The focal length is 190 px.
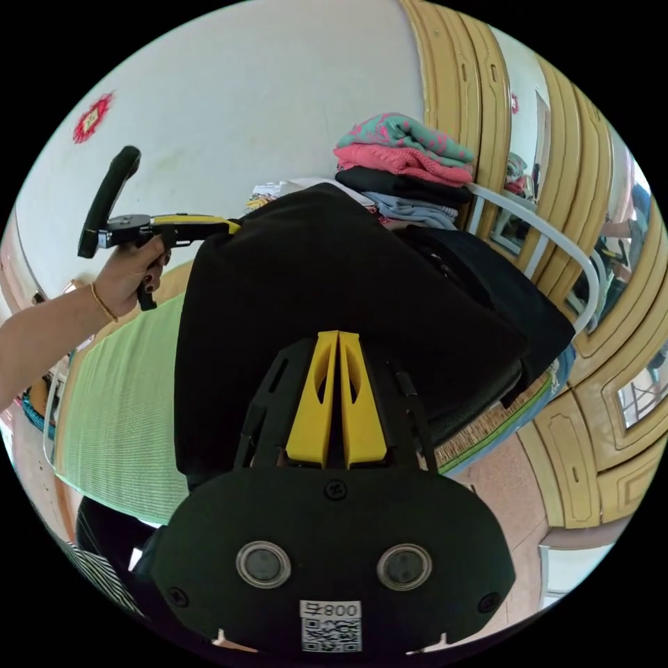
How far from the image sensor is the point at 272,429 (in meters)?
0.066

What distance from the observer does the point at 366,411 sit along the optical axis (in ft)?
0.243

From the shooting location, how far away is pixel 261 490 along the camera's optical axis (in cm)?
4.3

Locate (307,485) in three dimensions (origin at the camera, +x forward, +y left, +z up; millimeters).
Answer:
(45, 7, -40)

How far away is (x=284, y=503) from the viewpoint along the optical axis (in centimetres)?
4.0

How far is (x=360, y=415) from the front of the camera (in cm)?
7.3

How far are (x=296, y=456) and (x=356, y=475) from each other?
2.2 centimetres

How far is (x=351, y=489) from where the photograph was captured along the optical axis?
0.044 metres

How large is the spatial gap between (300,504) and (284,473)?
0.010 meters

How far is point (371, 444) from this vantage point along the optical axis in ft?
0.205

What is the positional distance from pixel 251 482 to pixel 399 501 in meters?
0.042

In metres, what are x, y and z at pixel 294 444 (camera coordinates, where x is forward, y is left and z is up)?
(0.062, 0.013, -0.036)

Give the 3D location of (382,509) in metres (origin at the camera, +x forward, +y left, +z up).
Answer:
(0.039, -0.014, -0.044)

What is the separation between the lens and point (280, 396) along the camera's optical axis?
0.078 metres

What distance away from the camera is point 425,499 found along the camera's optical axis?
1.56 inches
